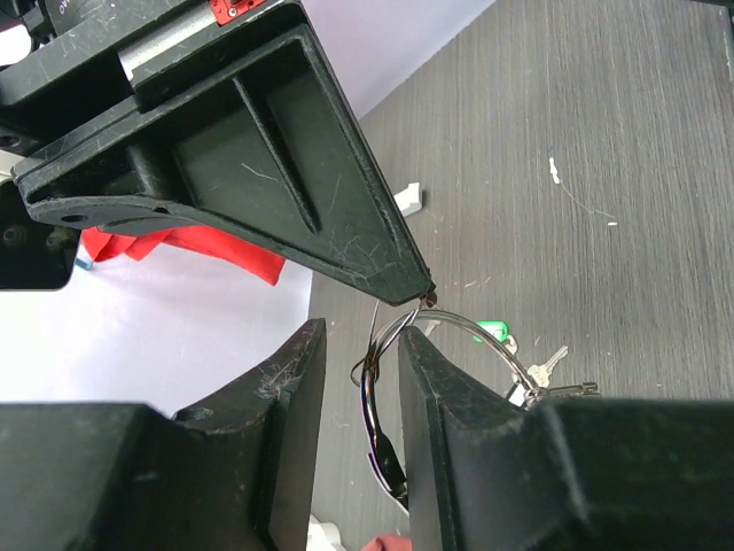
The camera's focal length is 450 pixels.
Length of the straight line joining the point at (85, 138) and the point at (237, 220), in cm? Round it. 5 cm
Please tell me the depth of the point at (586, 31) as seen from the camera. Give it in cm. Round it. 45 cm
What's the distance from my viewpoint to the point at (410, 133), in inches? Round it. 27 in
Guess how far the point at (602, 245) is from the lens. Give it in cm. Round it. 39 cm
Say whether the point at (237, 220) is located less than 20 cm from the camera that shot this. Yes
